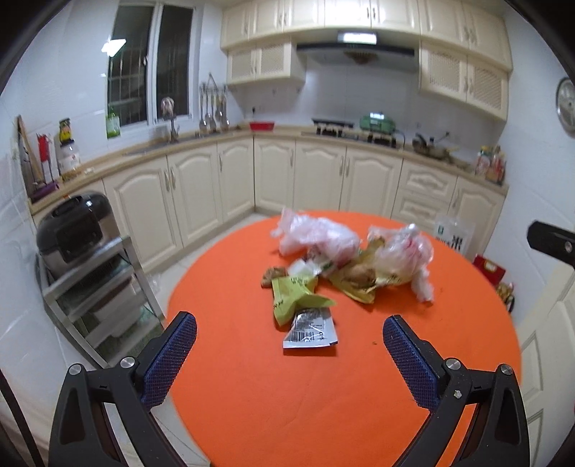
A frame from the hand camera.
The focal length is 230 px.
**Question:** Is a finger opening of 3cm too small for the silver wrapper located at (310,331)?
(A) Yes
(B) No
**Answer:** A

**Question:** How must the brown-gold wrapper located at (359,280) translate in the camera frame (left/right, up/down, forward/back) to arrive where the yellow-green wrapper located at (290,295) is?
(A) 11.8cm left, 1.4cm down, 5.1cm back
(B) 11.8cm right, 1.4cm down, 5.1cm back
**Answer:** A

